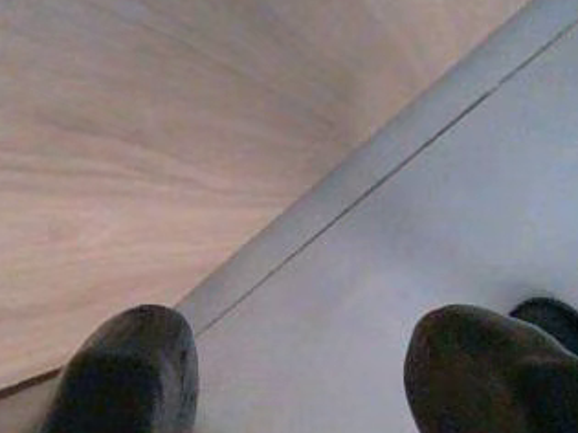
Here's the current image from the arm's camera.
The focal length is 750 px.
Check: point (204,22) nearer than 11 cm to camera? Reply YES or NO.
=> NO
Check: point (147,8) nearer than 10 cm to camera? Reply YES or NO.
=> NO
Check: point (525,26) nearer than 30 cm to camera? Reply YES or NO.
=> NO
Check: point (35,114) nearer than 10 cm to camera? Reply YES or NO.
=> NO
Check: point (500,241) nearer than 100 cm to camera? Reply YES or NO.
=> YES
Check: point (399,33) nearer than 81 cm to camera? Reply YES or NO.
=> YES
